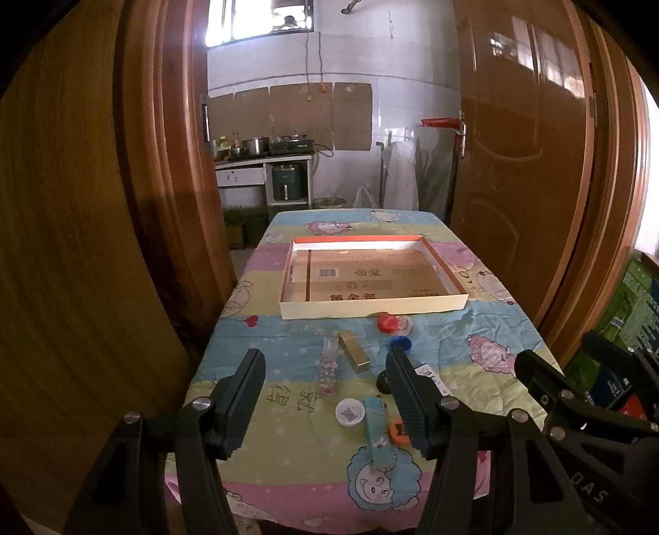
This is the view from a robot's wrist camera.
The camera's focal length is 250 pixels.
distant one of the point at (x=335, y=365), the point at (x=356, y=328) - the point at (x=356, y=328)
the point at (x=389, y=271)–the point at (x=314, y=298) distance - 6.3 in
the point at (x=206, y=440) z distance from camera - 2.4 in
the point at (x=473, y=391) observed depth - 10.2 in
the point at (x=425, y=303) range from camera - 14.6 in
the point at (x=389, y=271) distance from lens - 18.9 in
